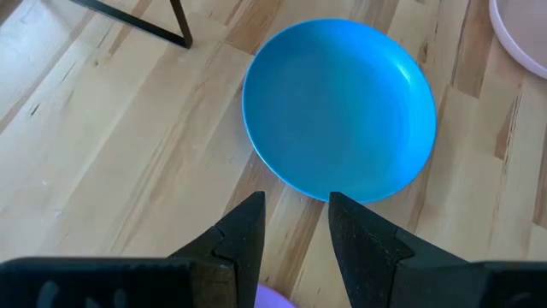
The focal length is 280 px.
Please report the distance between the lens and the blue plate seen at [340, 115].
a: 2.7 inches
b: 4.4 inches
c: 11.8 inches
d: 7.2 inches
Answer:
c: 11.8 inches
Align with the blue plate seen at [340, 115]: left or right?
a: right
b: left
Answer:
a: right
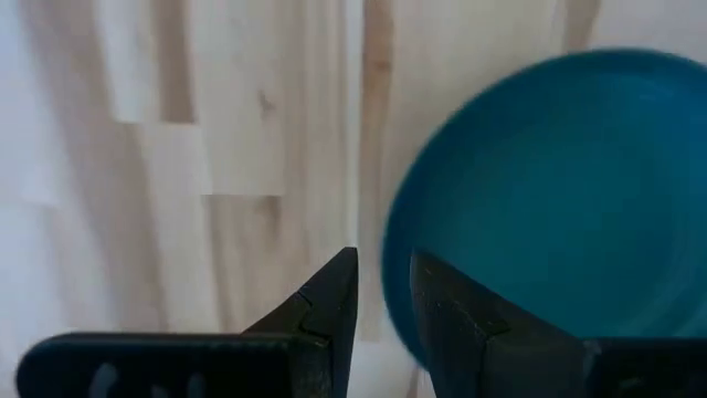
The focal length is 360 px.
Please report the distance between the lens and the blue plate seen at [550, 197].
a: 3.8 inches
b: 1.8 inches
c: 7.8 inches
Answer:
c: 7.8 inches
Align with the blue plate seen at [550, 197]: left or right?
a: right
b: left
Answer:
a: right
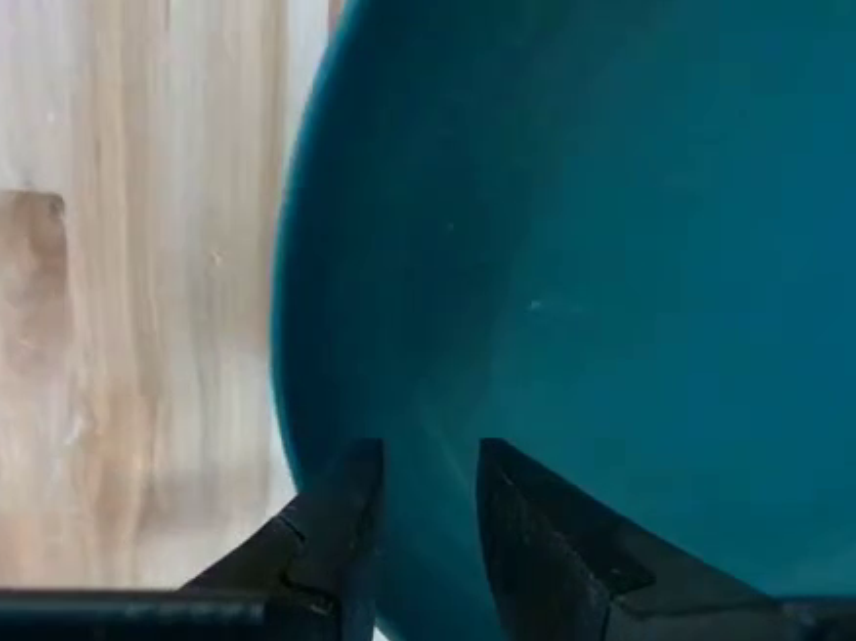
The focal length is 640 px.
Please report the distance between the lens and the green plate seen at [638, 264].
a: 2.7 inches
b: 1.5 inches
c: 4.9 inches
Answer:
c: 4.9 inches
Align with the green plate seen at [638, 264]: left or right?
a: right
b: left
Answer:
a: right
